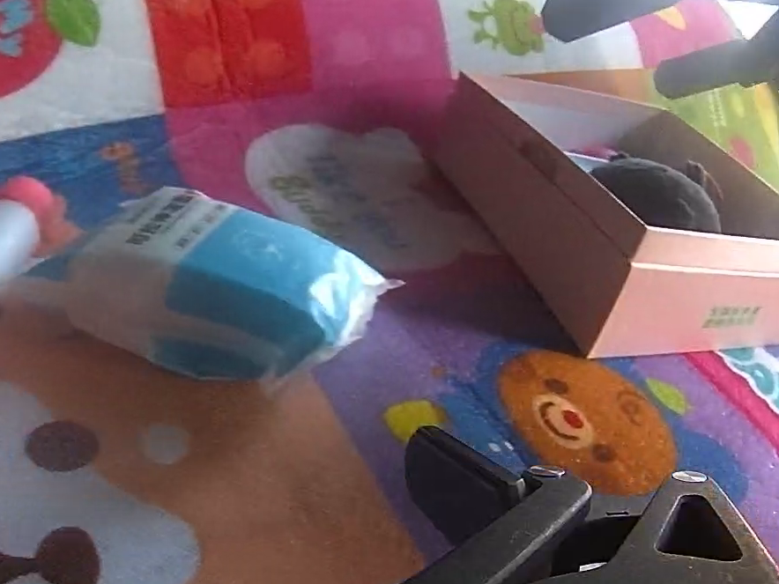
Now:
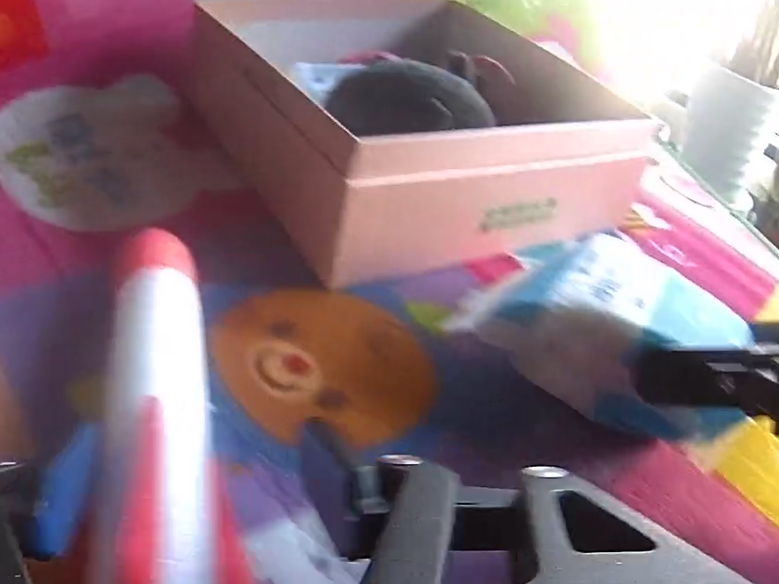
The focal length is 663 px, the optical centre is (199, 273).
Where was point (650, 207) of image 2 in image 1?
out of view
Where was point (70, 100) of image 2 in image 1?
[327, 141]
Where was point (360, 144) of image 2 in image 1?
[646, 230]
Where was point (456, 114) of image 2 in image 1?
[698, 217]
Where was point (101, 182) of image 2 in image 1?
[368, 224]
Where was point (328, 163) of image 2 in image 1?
[610, 243]
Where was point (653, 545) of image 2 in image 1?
on the gripper
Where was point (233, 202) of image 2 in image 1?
[491, 265]
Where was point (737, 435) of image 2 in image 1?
out of view
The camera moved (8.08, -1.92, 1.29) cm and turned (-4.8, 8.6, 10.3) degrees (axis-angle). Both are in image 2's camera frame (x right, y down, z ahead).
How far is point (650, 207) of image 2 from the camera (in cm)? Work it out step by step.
Match in image 1: out of view, so can't triangulate
Depth ≈ 34.6 cm
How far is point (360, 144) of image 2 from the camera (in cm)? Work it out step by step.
Match in image 1: (646, 230)
Lens distortion: too large to triangulate
Depth ≈ 23.2 cm
